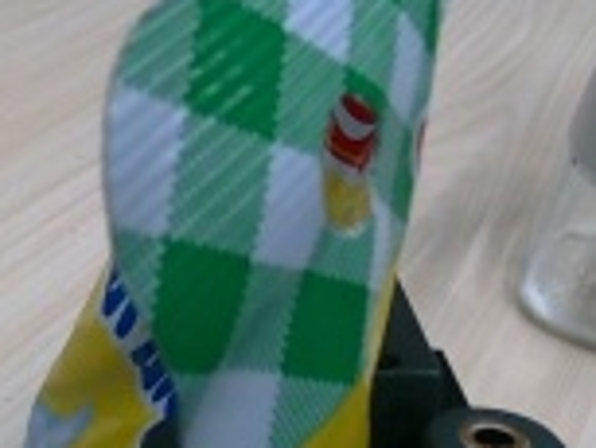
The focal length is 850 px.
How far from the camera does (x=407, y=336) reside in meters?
0.093

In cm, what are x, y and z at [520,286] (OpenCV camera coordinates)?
(8.6, 2.5, 34.0)

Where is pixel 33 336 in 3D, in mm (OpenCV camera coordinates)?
(-91, 39, 281)

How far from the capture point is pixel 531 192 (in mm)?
397

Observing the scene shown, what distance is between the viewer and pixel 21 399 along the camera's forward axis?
26.0cm

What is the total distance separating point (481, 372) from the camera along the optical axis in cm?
30.0

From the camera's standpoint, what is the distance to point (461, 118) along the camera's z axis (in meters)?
0.441

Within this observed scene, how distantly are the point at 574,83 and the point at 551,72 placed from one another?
0.015 meters

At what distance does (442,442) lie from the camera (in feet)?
0.247

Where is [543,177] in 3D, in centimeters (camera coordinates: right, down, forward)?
(11.4, -2.2, 40.8)

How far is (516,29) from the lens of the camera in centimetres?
53.5

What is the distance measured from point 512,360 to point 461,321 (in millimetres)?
23

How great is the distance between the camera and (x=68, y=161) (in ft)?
1.190

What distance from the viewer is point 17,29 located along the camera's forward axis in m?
0.451
